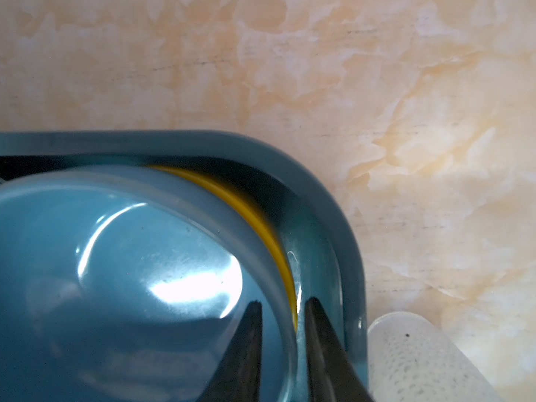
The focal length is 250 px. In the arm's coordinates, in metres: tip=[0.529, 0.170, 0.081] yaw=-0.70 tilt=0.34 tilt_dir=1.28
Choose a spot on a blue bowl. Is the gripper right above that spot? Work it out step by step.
Blue bowl: at (103, 271)
Where the gripper would land: (294, 238)
Error right in the picture ≈ -0.082 m
Error up in the picture ≈ 0.004 m
Picture right, in the arm's axes = (cos(yaw), sin(yaw)) = (cos(-0.70), sin(-0.70)) = (0.765, -0.644)
Picture up, in the arm's axes = (-sin(yaw), cos(yaw)) = (0.644, 0.765)
Move = error right · picture right + error up · picture up = -0.082 · (0.765, -0.644) + 0.004 · (0.644, 0.765) = (-0.060, 0.056) m
Goal = tip + move = (0.529, 0.170) + (-0.060, 0.056) = (0.469, 0.226) m
Length of the move = √((-0.060)² + 0.056²) = 0.082 m
Lined up (within 0.02 m)? 0.082 ≥ 0.02, so no
